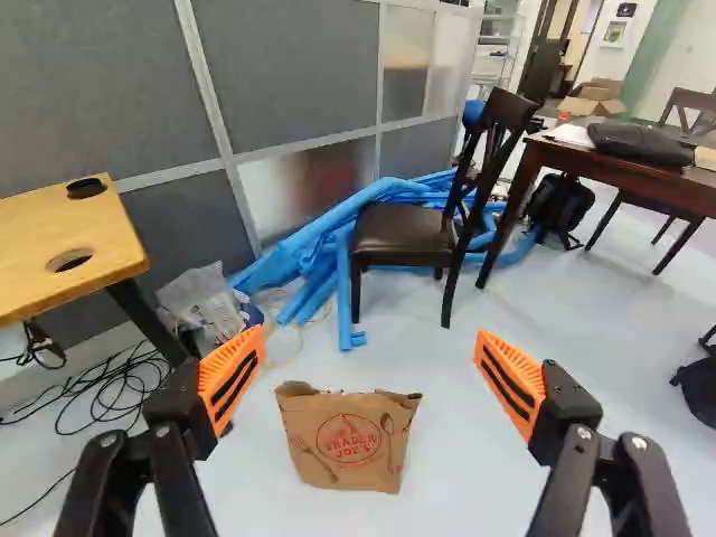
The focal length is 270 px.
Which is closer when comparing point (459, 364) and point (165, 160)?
point (165, 160)

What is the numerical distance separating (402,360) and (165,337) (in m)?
0.845

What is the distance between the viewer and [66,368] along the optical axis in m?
1.024

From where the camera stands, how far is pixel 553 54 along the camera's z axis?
216.65 inches

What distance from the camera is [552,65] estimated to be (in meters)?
5.618

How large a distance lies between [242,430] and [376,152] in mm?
1529

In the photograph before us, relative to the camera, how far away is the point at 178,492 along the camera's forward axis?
0.278ft

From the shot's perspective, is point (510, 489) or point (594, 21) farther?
point (594, 21)

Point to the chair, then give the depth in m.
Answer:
(404, 232), 1.093 m

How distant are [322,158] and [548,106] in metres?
6.929

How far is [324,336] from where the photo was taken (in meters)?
1.229

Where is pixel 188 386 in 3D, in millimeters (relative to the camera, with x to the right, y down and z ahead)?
(-84, 50, 122)

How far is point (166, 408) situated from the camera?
110 mm

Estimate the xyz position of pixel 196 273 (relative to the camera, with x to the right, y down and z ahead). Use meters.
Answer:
(-0.651, -0.021, 1.001)

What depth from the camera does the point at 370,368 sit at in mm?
1110

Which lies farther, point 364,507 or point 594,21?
point 594,21

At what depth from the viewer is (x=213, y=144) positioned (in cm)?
100.2

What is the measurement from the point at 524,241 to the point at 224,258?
1.807 metres
